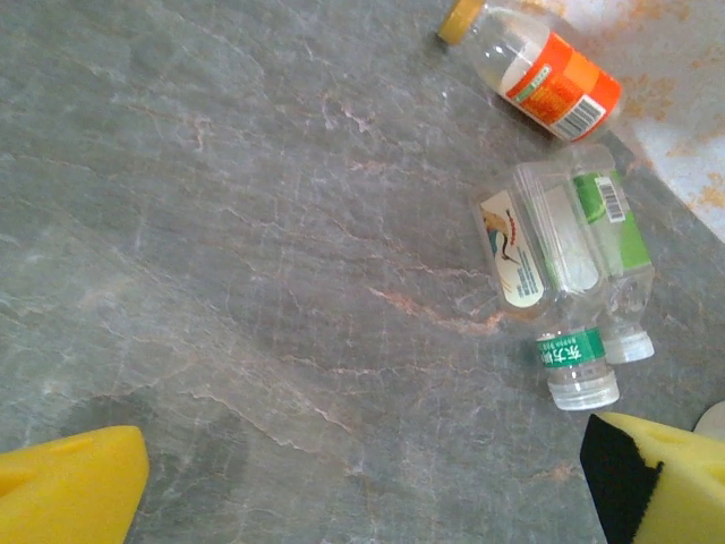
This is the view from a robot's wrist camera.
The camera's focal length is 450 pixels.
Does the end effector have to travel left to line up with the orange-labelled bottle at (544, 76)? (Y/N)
N
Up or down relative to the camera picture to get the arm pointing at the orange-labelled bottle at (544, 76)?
I'd say up.
